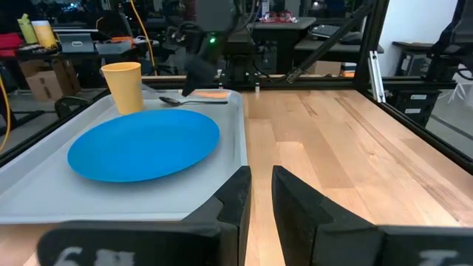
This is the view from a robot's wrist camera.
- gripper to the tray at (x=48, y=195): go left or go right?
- left
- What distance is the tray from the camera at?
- 0.321 meters
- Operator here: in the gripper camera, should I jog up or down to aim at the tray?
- down
